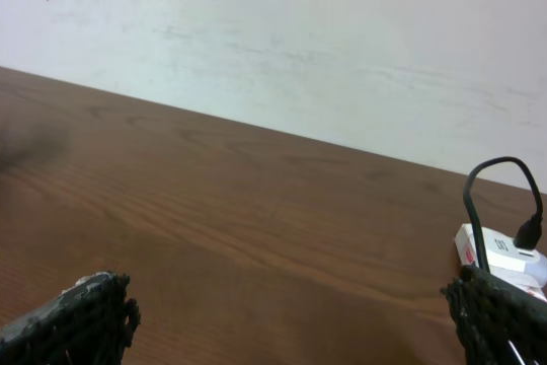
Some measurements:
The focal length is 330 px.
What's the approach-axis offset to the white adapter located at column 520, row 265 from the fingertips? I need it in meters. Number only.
0.176
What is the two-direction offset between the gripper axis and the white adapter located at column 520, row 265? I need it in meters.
right 0.224, then down 0.128
